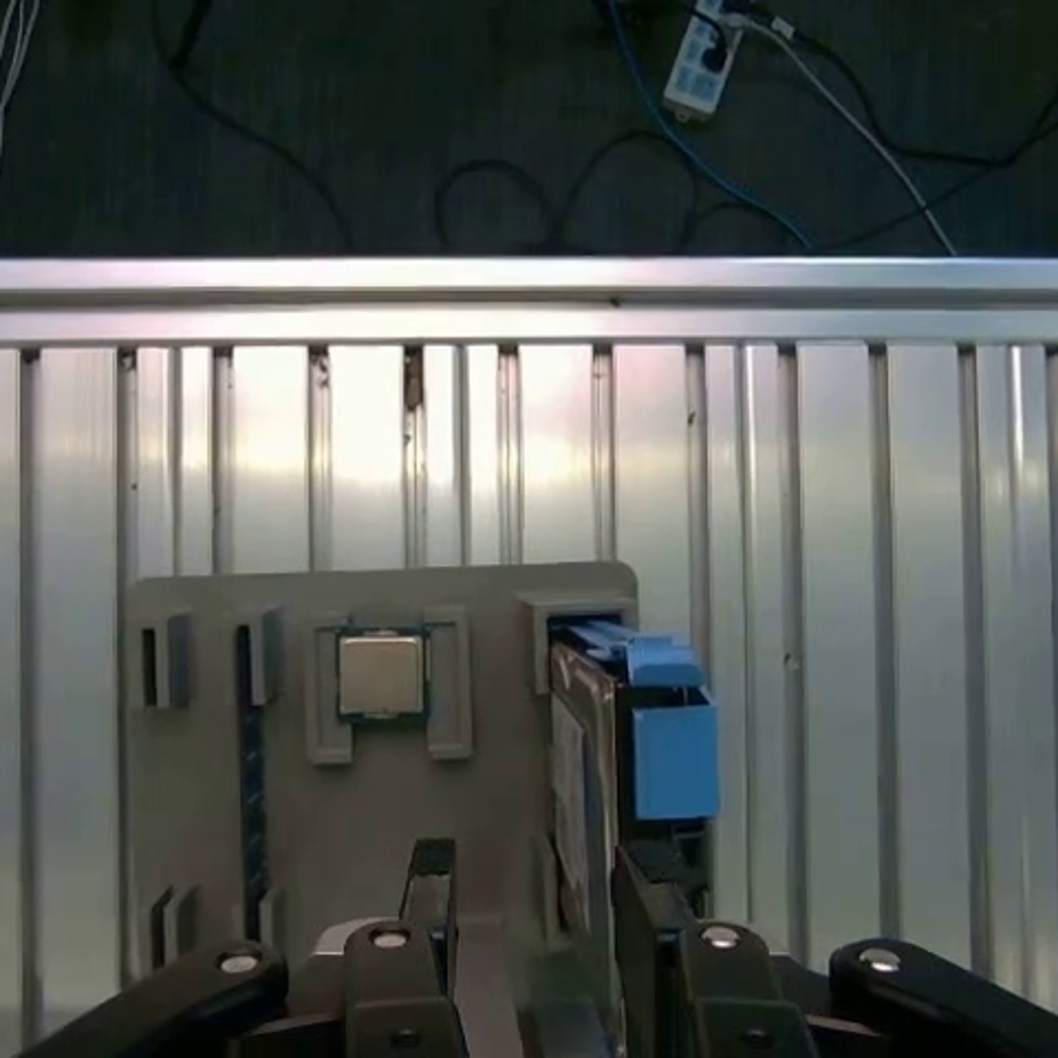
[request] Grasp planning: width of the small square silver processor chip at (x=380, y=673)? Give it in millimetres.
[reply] 34 millimetres
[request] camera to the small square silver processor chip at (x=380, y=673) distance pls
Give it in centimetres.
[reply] 34.2 centimetres
